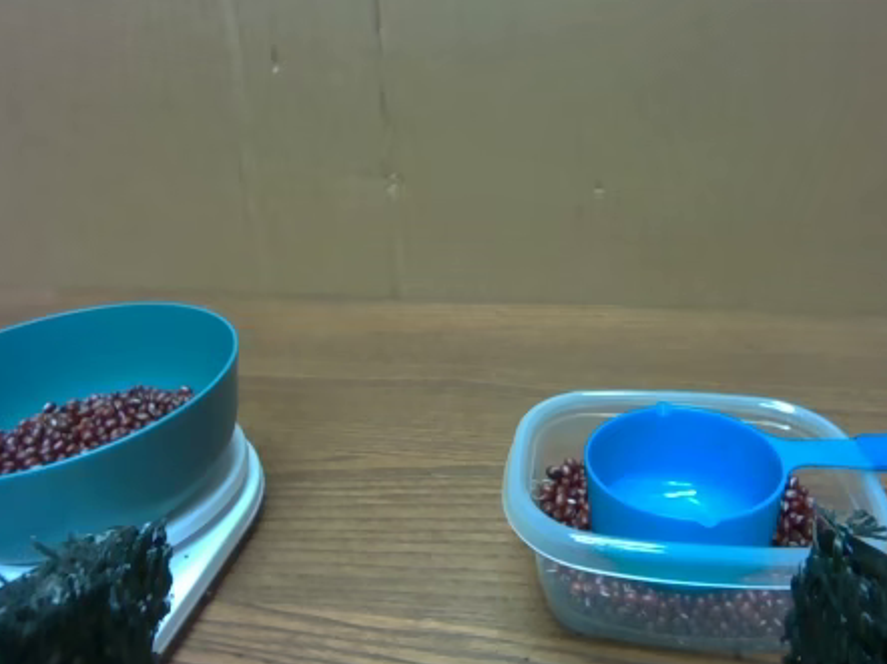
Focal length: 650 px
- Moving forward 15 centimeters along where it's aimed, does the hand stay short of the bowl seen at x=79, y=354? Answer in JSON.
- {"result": true}
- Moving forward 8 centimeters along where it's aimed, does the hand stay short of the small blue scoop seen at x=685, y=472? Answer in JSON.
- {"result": true}
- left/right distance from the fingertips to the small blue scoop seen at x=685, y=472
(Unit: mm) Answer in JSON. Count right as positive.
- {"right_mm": 96}
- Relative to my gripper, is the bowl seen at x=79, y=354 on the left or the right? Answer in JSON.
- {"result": "left"}
